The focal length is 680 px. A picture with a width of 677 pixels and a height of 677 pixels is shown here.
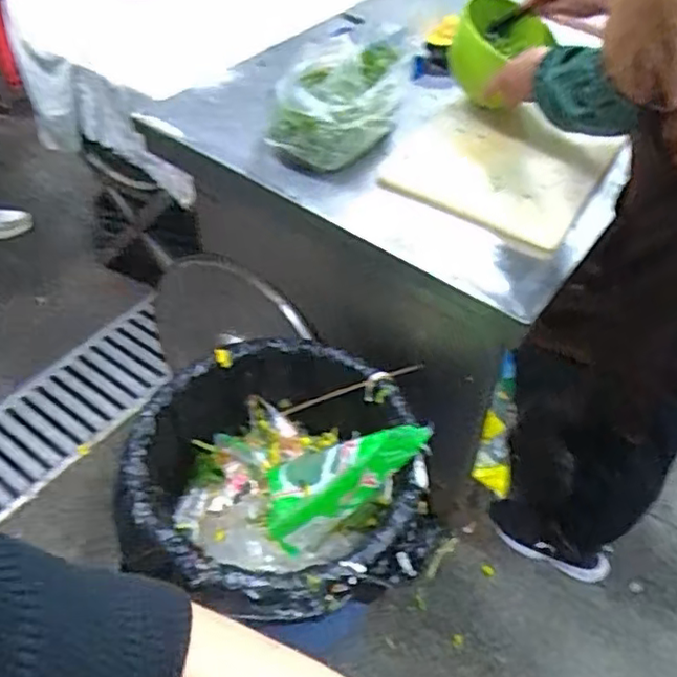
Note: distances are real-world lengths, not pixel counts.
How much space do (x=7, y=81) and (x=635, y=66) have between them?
2.386 m

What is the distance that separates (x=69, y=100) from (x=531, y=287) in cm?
123.2

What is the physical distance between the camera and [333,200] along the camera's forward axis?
105.4 centimetres

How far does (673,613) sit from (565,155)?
37.07 inches

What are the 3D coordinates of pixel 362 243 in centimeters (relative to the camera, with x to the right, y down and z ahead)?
(3.7, -14.7, 104.4)

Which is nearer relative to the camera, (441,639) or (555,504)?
(441,639)

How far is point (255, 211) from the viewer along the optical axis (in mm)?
1177

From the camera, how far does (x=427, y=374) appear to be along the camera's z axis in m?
1.157

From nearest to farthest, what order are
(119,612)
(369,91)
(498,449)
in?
(119,612) → (369,91) → (498,449)

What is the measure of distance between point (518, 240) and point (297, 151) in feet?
1.218

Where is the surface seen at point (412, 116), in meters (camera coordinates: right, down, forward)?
(0.131, -0.394, 1.192)

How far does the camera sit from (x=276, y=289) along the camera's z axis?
1.317 metres

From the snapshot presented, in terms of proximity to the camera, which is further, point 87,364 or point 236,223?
point 87,364

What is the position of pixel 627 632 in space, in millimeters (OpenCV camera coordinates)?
(572, 582, 1339)

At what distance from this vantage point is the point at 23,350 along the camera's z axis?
195.3 centimetres

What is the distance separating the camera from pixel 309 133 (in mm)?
1038

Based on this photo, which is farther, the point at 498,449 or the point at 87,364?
the point at 87,364

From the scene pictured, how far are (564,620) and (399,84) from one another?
3.508ft

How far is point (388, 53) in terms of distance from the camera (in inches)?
45.08

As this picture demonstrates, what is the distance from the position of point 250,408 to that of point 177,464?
16.8 centimetres

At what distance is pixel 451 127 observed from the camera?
3.657 ft

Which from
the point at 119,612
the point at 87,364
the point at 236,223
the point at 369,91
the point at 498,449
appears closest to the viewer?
the point at 119,612

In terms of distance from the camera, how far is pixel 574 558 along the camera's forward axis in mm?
1405
